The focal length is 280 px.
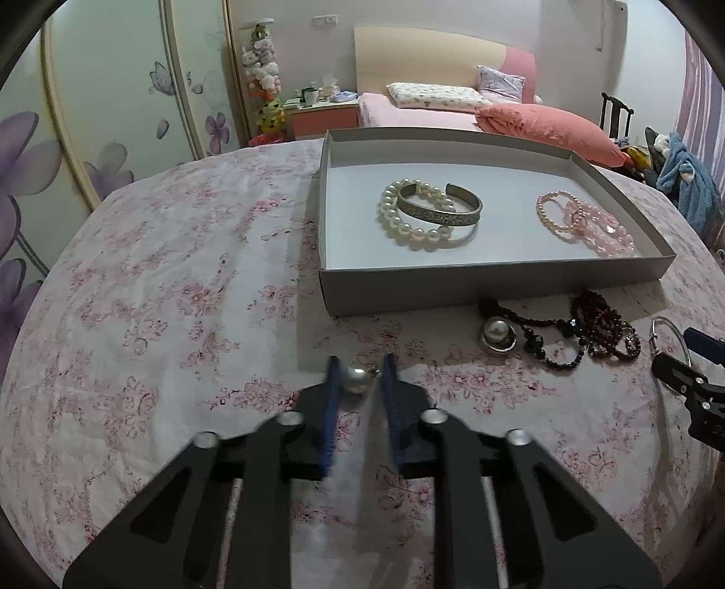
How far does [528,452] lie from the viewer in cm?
5.7

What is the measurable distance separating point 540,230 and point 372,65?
6.611 feet

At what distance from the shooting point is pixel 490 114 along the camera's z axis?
1.096 metres

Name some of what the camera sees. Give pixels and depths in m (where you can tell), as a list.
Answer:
- loose pearl earring (358, 378): 0.116 m
- dark red bead bracelet (603, 326)
- pearl bracelet (410, 231)
- metal cuff (437, 215): 0.177 m
- grey tray (453, 283): 0.130 m
- bed (452, 118): 1.296 m

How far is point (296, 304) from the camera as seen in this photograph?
0.502ft

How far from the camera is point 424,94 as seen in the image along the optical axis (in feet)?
4.509

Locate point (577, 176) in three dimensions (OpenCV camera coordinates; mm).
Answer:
(282, -154, 258)

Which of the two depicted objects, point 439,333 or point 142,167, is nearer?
point 439,333

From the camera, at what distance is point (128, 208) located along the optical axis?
0.853ft

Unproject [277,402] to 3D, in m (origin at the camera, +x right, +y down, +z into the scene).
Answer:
(-0.038, 0.049, 0.118)

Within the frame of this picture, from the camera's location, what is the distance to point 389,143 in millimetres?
259

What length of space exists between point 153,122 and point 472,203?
1284mm

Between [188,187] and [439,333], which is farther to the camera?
[188,187]

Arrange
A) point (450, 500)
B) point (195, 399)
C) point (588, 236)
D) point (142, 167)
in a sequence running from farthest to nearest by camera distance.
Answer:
point (142, 167) > point (588, 236) > point (195, 399) > point (450, 500)

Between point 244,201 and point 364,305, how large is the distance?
166 millimetres

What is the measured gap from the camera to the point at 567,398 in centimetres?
10.8

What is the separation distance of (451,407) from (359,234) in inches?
4.93

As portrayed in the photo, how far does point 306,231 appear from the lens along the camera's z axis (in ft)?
0.636
